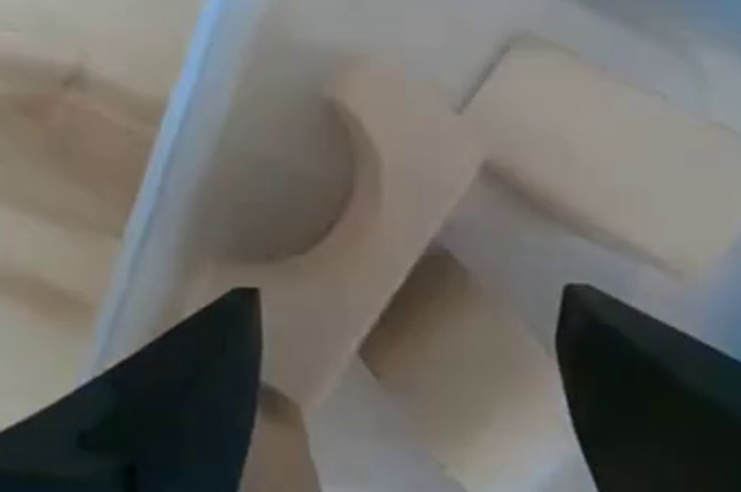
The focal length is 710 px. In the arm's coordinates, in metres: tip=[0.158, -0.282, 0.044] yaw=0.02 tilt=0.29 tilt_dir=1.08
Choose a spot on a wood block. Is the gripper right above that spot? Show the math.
Wood block: pixel (463, 369)
Where the gripper would land: (378, 281)
Error right in the picture ≈ 0.020 m
Error up in the picture ≈ -0.020 m
Picture right, in the arm's axes = (cos(yaw), sin(yaw)) = (cos(0.02), sin(0.02)) = (1.000, 0.020)
Picture up, in the arm's axes = (-sin(yaw), cos(yaw)) = (-0.020, 1.000)
Move = error right × picture right + error up × picture up = 0.020 × (1.000, 0.020) + (-0.020) × (-0.020, 1.000) = (0.020, -0.020) m
Goal = tip + move = (0.158, -0.282) + (0.020, -0.020) = (0.178, -0.302) m
Length of the move = √(0.020² + (-0.020)²) = 0.028 m
Lined up (within 0.02 m)? 0.028 ≥ 0.02, so no
